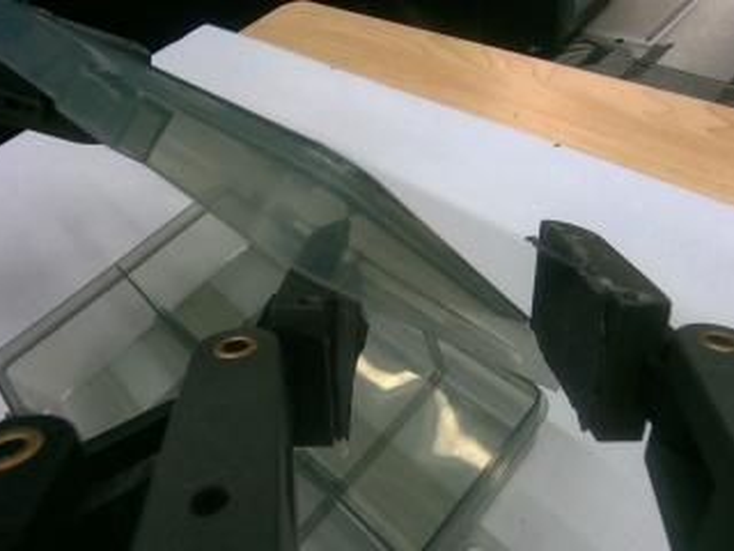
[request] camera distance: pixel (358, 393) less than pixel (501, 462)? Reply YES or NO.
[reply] NO
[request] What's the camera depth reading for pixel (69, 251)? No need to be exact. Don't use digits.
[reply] thirty-four centimetres
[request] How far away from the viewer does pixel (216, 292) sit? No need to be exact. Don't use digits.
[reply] twenty-eight centimetres
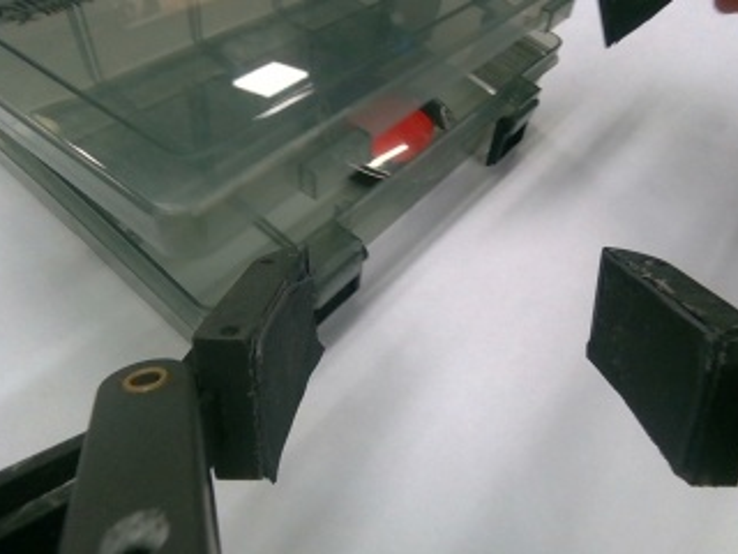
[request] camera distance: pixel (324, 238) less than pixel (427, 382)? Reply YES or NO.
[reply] YES
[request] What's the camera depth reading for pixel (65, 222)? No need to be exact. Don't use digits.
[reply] seventeen centimetres
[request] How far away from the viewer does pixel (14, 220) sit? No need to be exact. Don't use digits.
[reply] seventeen centimetres
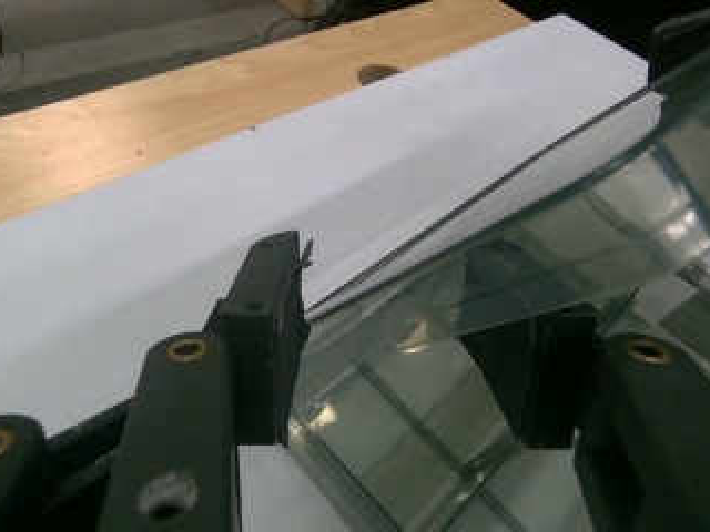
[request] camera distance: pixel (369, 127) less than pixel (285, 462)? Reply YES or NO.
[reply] NO
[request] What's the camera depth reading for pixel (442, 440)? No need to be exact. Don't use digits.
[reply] twenty centimetres
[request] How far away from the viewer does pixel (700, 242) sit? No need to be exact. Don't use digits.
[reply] six centimetres
